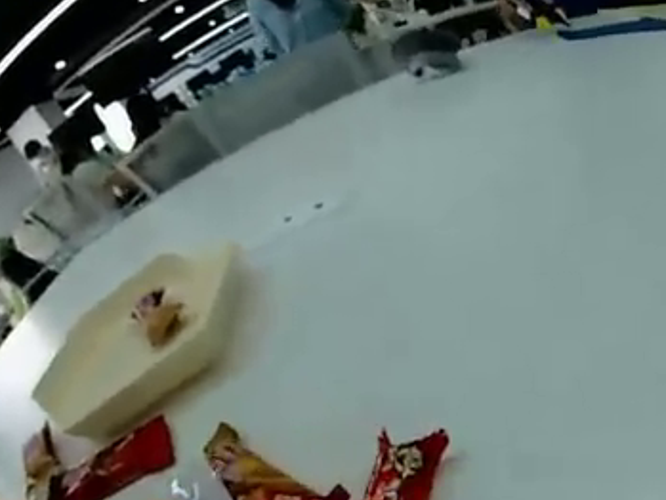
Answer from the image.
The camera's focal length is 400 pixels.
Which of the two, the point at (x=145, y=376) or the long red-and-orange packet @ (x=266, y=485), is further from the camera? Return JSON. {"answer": "point at (x=145, y=376)"}
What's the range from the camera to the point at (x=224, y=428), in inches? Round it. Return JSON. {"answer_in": 7}
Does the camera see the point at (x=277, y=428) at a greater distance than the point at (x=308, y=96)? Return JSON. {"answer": false}
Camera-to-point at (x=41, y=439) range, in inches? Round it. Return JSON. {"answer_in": 9}
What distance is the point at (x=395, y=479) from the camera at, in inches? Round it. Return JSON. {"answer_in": 5}
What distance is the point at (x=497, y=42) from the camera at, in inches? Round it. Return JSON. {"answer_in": 31}
